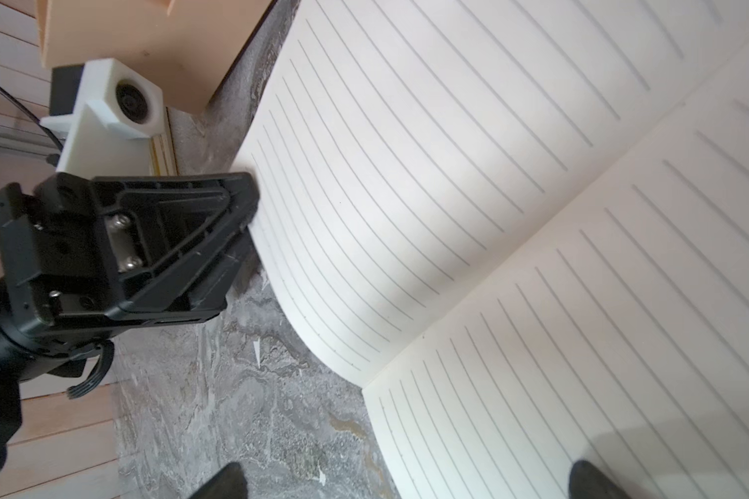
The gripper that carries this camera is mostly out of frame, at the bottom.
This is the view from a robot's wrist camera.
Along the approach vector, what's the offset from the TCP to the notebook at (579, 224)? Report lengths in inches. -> 1.4 in.
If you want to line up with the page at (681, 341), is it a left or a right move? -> Right.
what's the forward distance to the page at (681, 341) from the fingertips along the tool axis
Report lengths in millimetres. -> 12 mm.
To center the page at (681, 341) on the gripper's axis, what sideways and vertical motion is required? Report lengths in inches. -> Right: 2.8 in, then up: 1.5 in.
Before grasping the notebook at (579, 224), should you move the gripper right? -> Yes.
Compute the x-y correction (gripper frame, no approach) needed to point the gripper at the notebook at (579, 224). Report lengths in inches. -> Right: 2.0 in, then up: 2.4 in.
